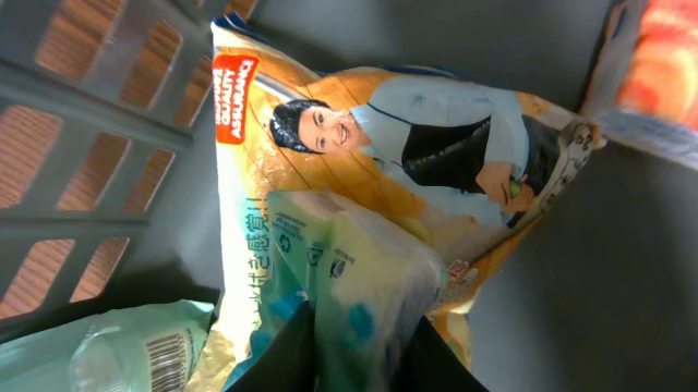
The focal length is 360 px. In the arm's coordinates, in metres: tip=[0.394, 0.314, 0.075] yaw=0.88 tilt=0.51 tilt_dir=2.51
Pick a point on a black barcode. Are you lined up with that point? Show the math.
Black barcode: at (166, 347)
Going straight down, the gripper lands at: (347, 322)
Gap right in the image ≈ -0.067 m
Gap up in the image ≈ -0.020 m
Image right, in the arm's axes = (cos(yaw), sin(yaw)) = (cos(0.88), sin(0.88)) = (0.637, 0.771)
Image up, in the arm's axes = (-sin(yaw), cos(yaw)) = (-0.771, 0.637)
Move = gap right × image right + gap up × image up = -0.067 × (0.637, 0.771) + (-0.020) × (-0.771, 0.637) = (-0.027, -0.064) m
New position = tip + move = (0.394, 0.314) + (-0.027, -0.064) = (0.367, 0.250) m
Distance to move = √((-0.027)² + (-0.064)²) = 0.069 m
Lined up (within 0.02 m)? 0.069 ≥ 0.02, so no
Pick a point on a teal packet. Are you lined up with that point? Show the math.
Teal packet: at (127, 348)
Going straight down, the gripper lands at: (347, 322)
Gap right in the image ≈ -0.073 m
Gap up in the image ≈ -0.016 m
Image right, in the arm's axes = (cos(yaw), sin(yaw)) = (cos(0.88), sin(0.88)) = (0.637, 0.771)
Image up, in the arm's axes = (-sin(yaw), cos(yaw)) = (-0.771, 0.637)
Move = gap right × image right + gap up × image up = -0.073 × (0.637, 0.771) + (-0.016) × (-0.771, 0.637) = (-0.034, -0.066) m
New position = tip + move = (0.394, 0.314) + (-0.034, -0.066) = (0.360, 0.248) m
Distance to move = √((-0.034)² + (-0.066)²) = 0.074 m
Lined up (within 0.02 m)? 0.074 ≥ 0.02, so no
